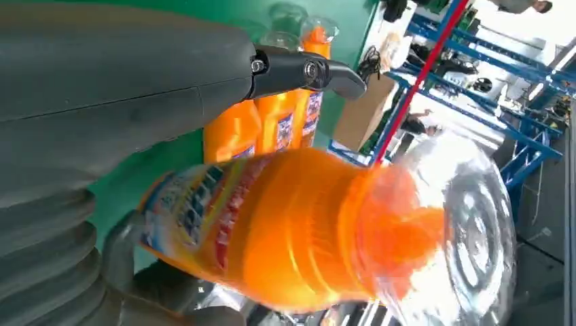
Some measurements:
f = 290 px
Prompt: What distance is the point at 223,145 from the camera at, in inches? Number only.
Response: 14.1

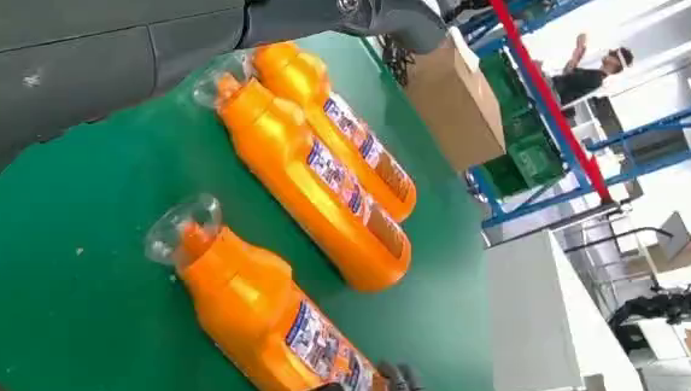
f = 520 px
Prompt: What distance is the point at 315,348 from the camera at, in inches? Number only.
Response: 15.2

